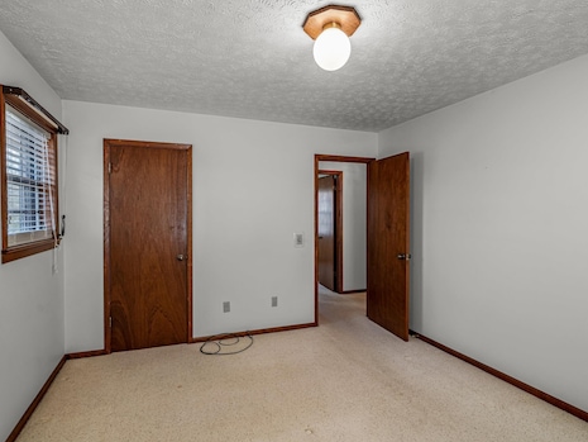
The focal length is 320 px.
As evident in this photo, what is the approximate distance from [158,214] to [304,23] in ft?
7.81

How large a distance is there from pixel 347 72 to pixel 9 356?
292cm

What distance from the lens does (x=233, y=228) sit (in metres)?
3.60

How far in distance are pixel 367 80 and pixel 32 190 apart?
2704mm

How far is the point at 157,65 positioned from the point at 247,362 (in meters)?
2.61

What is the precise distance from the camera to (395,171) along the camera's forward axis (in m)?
3.67

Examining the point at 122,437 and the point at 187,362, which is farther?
the point at 187,362

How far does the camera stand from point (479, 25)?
1.80 m

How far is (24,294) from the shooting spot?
2.12 m

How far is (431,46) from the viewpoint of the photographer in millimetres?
2016

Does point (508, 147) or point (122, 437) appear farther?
point (508, 147)

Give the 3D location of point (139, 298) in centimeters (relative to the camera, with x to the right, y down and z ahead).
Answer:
(-158, 78, 325)

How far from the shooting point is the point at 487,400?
248cm

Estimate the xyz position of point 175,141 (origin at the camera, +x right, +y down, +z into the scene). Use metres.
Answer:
(-1.27, -0.85, 3.31)

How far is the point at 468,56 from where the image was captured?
217cm

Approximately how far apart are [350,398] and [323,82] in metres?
2.47

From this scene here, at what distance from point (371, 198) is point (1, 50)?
3700 millimetres

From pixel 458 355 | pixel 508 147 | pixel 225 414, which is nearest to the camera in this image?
pixel 225 414

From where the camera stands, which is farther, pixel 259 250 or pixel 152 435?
pixel 259 250

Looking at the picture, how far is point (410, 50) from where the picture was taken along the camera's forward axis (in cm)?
206

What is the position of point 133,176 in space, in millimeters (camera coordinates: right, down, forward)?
(-1642, -454, 3182)

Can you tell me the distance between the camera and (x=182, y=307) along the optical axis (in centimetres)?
342

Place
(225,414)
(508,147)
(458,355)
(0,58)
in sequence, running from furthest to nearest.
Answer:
1. (458,355)
2. (508,147)
3. (225,414)
4. (0,58)
